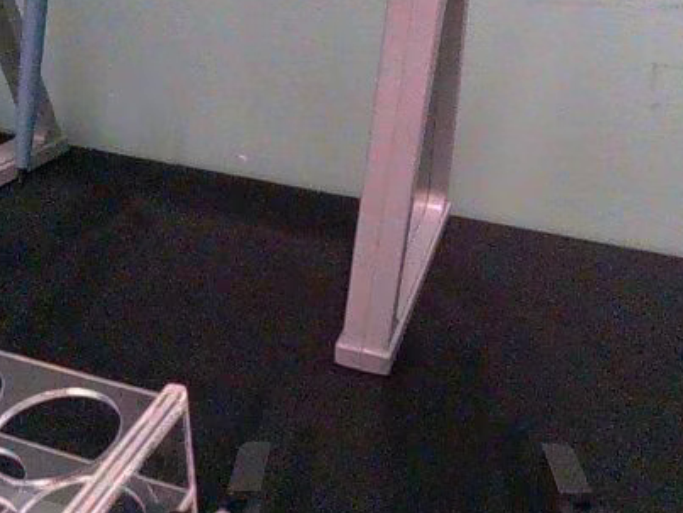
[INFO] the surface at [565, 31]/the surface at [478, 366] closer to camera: surface at [478, 366]
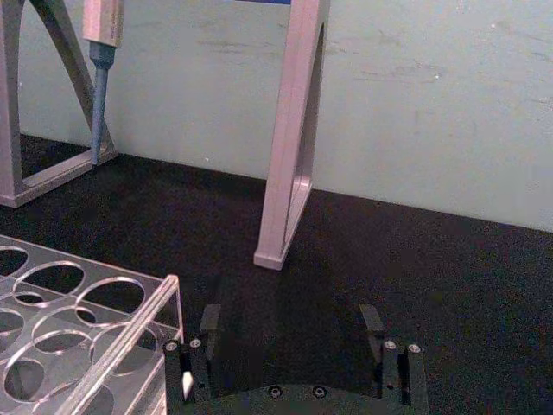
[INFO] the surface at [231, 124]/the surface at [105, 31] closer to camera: surface at [105, 31]
